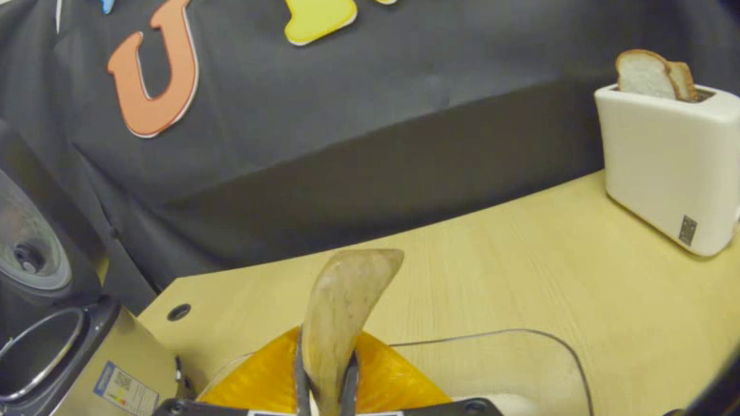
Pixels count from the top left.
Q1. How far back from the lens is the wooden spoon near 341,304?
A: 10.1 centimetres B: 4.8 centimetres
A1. A

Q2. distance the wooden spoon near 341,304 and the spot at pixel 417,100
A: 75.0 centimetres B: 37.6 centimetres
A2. B

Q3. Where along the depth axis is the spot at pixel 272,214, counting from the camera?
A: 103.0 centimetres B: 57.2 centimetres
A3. B

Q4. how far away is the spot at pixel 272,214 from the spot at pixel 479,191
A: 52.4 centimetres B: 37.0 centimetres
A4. B

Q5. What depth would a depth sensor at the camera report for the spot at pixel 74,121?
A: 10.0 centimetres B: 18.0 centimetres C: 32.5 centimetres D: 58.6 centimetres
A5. D

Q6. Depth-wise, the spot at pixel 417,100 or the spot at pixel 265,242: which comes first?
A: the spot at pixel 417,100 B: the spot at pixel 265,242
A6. A

